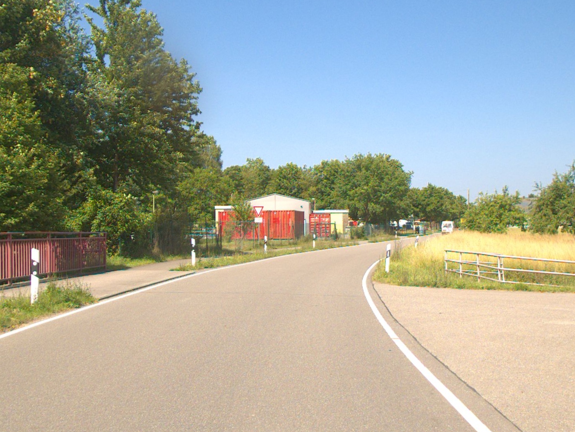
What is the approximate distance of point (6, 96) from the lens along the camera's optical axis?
65.4 ft

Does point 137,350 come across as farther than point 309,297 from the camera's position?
No

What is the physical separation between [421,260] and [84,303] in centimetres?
1810

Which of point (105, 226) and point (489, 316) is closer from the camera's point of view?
point (489, 316)

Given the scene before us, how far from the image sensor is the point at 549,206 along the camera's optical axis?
65.9 m

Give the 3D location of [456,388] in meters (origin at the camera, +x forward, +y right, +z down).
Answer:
(6.56, 1.66, 1.62)

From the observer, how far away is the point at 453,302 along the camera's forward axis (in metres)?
14.6

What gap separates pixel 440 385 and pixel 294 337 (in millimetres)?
3151

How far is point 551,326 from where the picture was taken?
1095 centimetres

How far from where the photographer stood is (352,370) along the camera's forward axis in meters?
7.24

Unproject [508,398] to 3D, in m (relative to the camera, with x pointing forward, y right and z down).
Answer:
(6.20, 2.05, 1.61)

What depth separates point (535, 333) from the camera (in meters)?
10.2

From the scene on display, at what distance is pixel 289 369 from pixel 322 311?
518 centimetres

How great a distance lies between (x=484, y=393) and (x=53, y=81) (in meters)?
24.4

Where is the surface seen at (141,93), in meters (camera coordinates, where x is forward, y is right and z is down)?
(33.40, -7.26, -5.78)

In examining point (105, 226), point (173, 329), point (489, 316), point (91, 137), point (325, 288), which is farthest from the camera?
point (91, 137)

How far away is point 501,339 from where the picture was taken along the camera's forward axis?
955 centimetres

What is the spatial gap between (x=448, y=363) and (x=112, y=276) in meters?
13.7

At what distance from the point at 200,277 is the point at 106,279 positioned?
9.85 feet

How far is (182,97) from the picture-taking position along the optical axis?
33.5 metres

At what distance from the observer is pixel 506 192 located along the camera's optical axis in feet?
226

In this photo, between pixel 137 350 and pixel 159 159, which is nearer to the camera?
pixel 137 350

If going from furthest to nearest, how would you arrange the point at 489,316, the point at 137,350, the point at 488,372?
1. the point at 489,316
2. the point at 137,350
3. the point at 488,372
